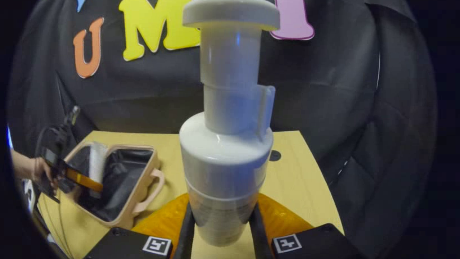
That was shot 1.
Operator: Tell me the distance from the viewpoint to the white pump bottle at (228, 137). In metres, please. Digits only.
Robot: 0.080
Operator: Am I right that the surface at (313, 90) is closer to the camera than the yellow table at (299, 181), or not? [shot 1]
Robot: No
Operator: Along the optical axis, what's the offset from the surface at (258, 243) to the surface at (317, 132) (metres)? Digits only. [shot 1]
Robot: 0.674
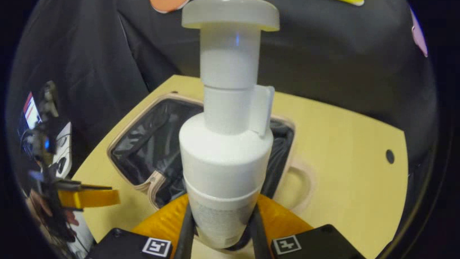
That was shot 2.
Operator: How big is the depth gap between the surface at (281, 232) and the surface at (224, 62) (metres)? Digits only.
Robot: 0.022
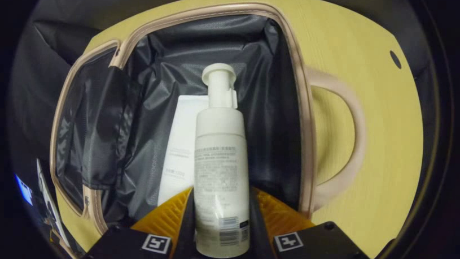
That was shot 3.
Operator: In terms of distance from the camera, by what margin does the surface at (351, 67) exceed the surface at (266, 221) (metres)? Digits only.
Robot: 0.159
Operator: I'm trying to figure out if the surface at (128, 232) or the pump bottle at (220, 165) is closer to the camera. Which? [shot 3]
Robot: surface at (128, 232)
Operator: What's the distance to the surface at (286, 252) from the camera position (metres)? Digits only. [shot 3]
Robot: 0.063
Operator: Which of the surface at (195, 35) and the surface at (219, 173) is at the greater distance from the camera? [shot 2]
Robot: surface at (195, 35)
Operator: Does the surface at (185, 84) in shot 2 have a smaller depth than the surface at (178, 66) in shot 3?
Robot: No
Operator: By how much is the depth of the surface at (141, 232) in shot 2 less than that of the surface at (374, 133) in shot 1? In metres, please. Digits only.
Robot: 0.608
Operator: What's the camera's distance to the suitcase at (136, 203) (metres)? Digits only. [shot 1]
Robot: 0.414
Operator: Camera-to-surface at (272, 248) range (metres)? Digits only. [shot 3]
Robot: 0.071
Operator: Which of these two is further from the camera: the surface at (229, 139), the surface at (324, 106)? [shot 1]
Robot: surface at (324, 106)
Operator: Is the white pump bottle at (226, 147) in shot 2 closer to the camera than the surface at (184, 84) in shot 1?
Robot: Yes
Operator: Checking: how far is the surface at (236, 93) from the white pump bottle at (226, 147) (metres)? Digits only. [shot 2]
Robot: 0.025
